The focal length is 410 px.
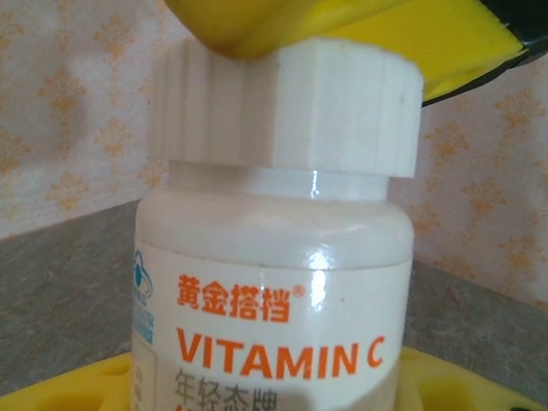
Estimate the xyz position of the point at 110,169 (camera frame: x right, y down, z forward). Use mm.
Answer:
(-224, -50, 549)

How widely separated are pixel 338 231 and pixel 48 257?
45.8 centimetres

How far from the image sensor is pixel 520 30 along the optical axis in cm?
9.3

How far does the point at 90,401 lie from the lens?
0.07 metres

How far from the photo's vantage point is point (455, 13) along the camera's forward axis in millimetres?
92

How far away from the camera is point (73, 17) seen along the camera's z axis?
17.19 inches

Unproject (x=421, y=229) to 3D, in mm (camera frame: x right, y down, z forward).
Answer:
(230, 38, 650)

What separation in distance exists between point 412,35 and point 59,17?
453mm

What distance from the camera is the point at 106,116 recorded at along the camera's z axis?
0.52 m

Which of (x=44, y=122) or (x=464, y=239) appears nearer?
(x=44, y=122)

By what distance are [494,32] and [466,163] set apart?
1.795ft

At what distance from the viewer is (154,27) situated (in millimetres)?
532

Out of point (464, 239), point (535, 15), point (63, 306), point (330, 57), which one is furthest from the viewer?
point (464, 239)

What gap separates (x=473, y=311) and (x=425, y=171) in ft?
0.73

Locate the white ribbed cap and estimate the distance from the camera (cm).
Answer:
(290, 106), 4.7 cm

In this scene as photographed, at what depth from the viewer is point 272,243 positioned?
4.8 cm

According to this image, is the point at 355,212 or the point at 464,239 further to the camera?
the point at 464,239

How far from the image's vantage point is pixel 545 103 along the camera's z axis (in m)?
0.52

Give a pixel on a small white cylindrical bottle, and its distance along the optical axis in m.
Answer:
(275, 305), 0.048 m
